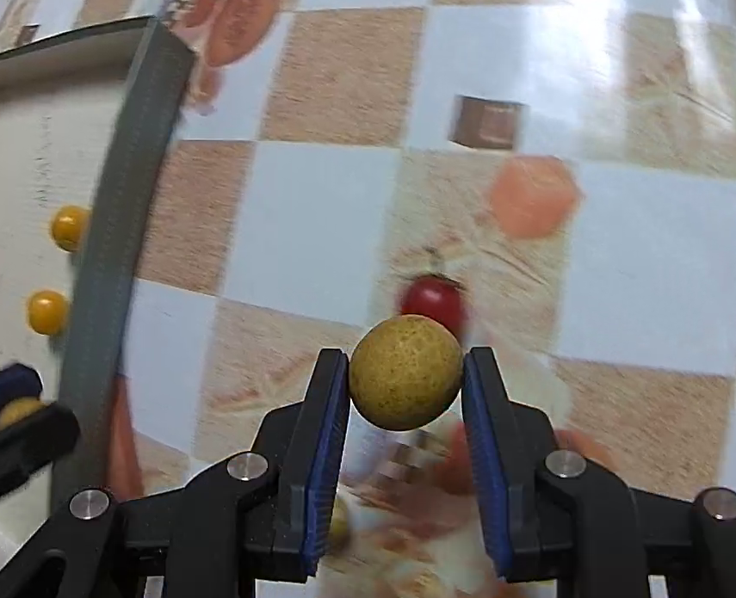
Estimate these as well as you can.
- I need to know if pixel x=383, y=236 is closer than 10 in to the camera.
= yes
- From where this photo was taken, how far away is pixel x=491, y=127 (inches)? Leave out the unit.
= 6.9
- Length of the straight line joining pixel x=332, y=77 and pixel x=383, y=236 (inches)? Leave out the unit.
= 2.9
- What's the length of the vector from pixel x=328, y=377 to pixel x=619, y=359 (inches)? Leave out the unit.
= 3.8
